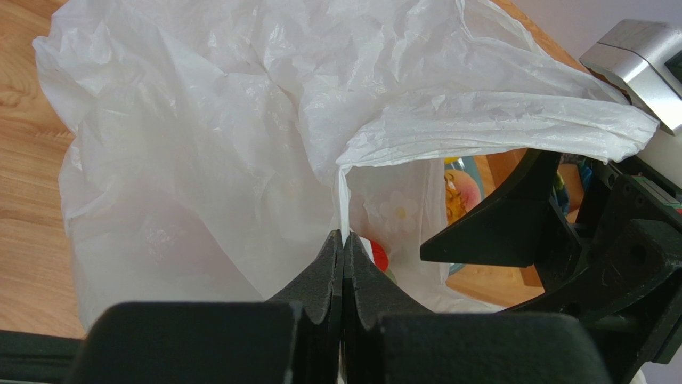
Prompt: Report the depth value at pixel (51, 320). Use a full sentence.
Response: The z-distance from the camera to pixel (51, 320) is 266 millimetres.

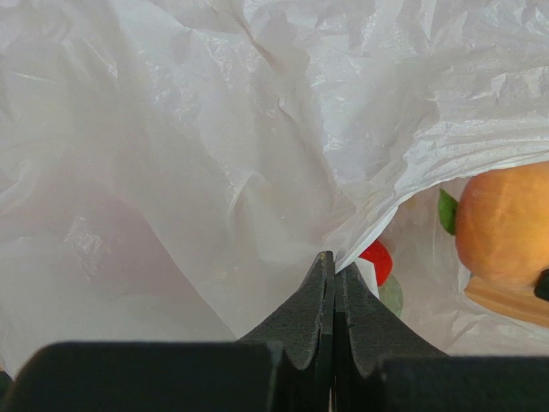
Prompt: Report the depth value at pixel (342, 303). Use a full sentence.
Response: The z-distance from the camera to pixel (342, 303) is 98 millimetres.

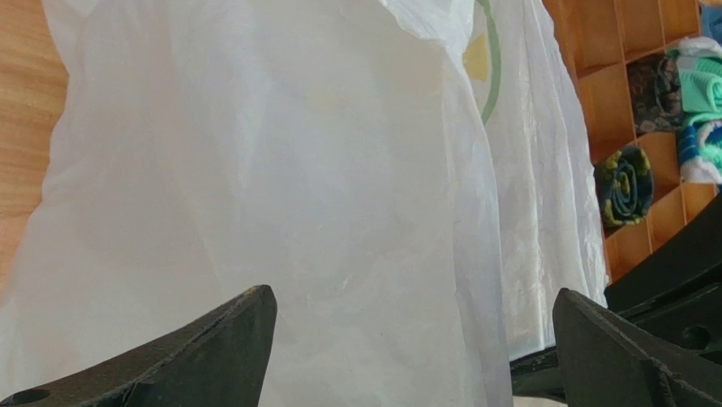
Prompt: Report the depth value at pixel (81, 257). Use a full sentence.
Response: The z-distance from the camera to pixel (81, 257) is 322 millimetres.

